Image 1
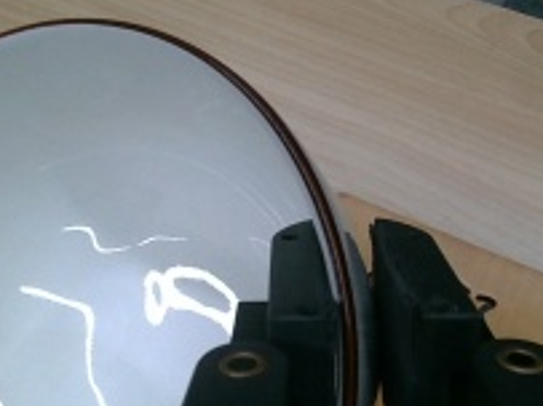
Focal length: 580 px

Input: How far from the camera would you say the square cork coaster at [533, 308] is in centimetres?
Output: 27.6 centimeters
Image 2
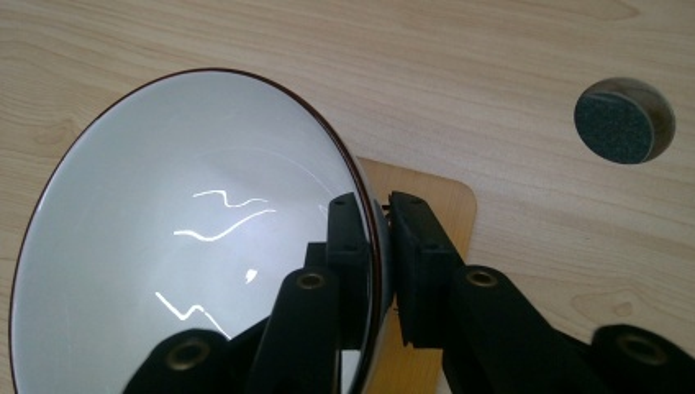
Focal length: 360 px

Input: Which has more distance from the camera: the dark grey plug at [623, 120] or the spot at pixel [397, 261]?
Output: The dark grey plug at [623, 120]
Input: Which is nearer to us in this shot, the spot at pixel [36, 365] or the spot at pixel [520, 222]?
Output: The spot at pixel [36, 365]
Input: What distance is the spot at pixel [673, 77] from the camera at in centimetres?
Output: 20.0 centimeters
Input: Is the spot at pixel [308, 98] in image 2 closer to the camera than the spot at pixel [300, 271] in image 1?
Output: No
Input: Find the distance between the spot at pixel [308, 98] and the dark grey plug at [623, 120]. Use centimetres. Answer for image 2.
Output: 18.2 centimeters
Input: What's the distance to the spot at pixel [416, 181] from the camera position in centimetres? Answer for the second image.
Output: 19.8 centimeters
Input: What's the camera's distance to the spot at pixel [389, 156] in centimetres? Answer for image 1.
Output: 31.9 centimeters
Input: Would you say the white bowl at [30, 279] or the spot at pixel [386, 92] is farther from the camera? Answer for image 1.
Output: The spot at pixel [386, 92]
